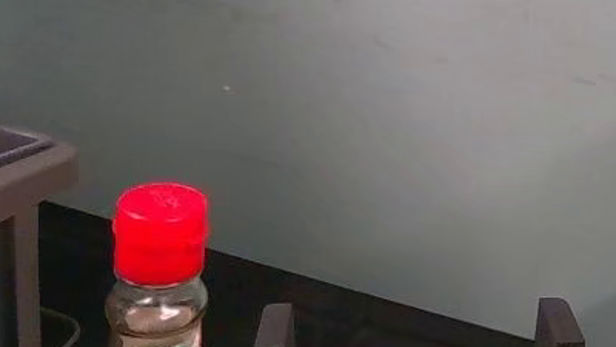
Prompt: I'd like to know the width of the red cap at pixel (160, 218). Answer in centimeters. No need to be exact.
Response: 3

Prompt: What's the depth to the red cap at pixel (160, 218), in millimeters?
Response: 195

